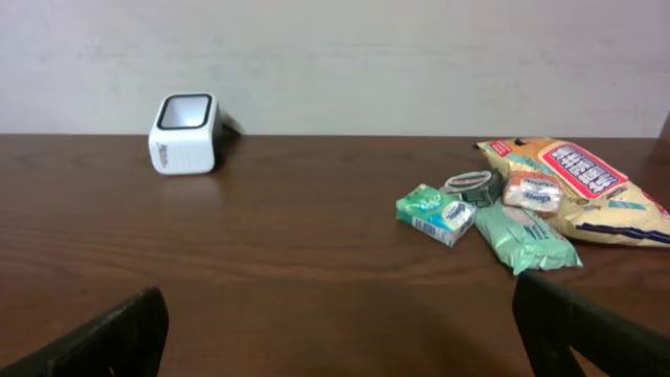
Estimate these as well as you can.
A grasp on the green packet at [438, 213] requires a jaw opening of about 0.052m.
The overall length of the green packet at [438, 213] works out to 0.075m.
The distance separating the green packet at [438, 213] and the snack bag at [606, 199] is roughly 0.174m.
